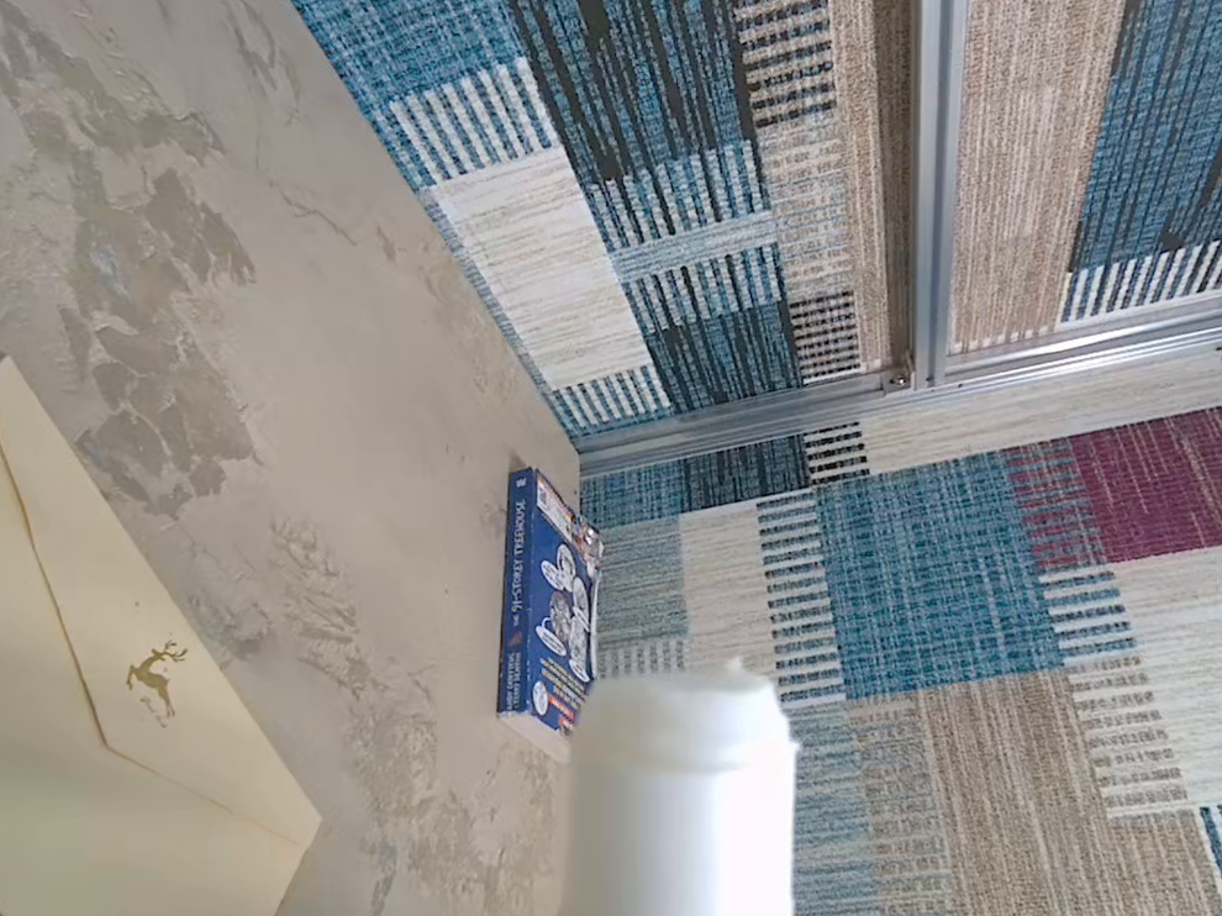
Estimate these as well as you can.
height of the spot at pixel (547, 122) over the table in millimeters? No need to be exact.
98 millimeters

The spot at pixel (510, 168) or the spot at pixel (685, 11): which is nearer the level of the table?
the spot at pixel (510, 168)

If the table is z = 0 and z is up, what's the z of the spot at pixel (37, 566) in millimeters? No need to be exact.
0 millimeters

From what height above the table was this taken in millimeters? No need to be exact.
255 millimeters

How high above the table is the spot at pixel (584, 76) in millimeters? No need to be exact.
135 millimeters

